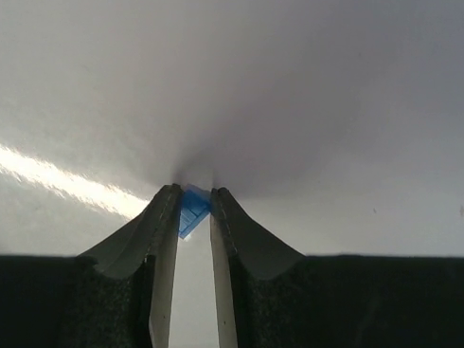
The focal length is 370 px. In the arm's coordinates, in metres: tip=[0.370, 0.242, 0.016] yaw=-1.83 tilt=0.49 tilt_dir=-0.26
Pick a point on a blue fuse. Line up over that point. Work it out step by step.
Blue fuse: pixel (195, 199)
Spot straight below the gripper: (187, 194)
Error right in the picture ≈ 0.004 m
Error up in the picture ≈ -0.002 m
Picture right, in the arm's axes = (cos(yaw), sin(yaw)) = (cos(-1.83), sin(-1.83)) = (-0.256, -0.967)
Picture up, in the arm's axes = (-sin(yaw), cos(yaw)) = (0.967, -0.256)
Move = error right × picture right + error up × picture up = 0.004 × (-0.256, -0.967) + (-0.002) × (0.967, -0.256) = (-0.003, -0.003) m
Target = tip + move = (0.370, 0.242) + (-0.003, -0.003) = (0.367, 0.239) m
Distance to move = √((-0.003)² + (-0.003)²) = 0.004 m
Already lined up (within 0.02 m)? 0.004 < 0.02, so yes
